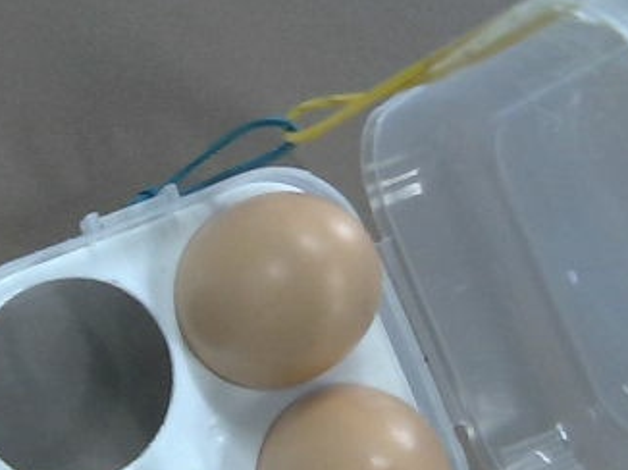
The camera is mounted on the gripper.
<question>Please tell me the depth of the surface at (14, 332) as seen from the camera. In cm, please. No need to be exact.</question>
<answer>21</answer>
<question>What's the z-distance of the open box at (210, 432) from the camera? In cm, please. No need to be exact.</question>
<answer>21</answer>
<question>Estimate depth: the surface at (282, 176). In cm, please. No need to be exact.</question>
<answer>23</answer>
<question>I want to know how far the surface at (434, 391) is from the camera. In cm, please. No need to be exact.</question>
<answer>23</answer>
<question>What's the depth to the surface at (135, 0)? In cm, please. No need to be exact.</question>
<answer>24</answer>
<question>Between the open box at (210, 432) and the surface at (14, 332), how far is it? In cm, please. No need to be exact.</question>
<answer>5</answer>
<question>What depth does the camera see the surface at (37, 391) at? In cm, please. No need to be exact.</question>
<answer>21</answer>
